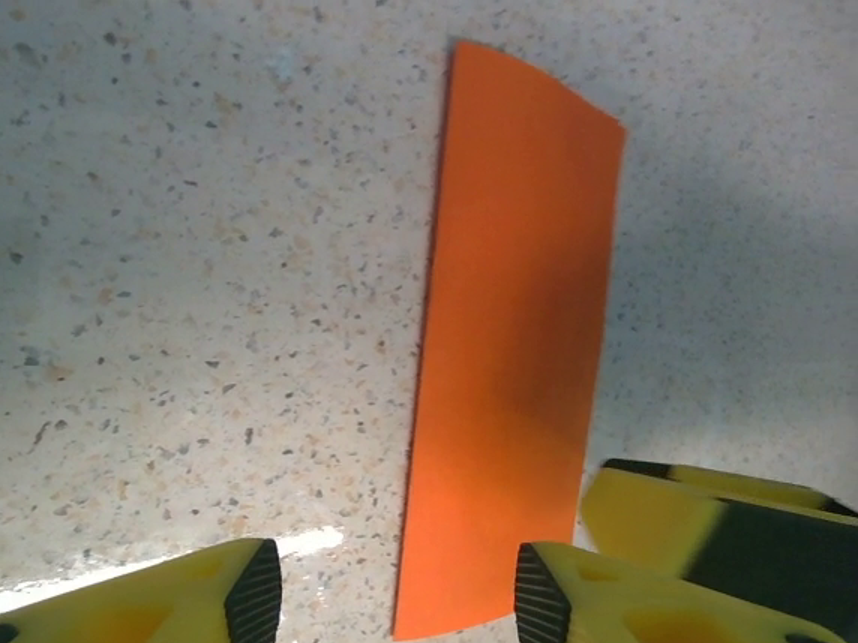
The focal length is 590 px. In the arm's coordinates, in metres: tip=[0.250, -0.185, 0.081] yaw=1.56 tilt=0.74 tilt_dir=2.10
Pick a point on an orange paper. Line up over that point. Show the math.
Orange paper: at (531, 155)
Where the gripper would land: (225, 458)
Gap right in the image ~ 0.113 m
Gap up in the image ~ 0.090 m
Image right, in the arm's axes = (cos(yaw), sin(yaw)) = (cos(1.56), sin(1.56)) = (0.011, 1.000)
Image up, in the arm's axes = (-sin(yaw), cos(yaw)) = (-1.000, 0.011)
Move = gap right * image right + gap up * image up = 0.113 * (0.011, 1.000) + 0.090 * (-1.000, 0.011) = (-0.089, 0.114) m
Target = tip + move = (0.250, -0.185) + (-0.089, 0.114) = (0.161, -0.071) m
Distance to move = sqrt((-0.089)**2 + 0.114**2) = 0.145 m
Already lined up (within 0.02 m)? 0.145 >= 0.02, so no
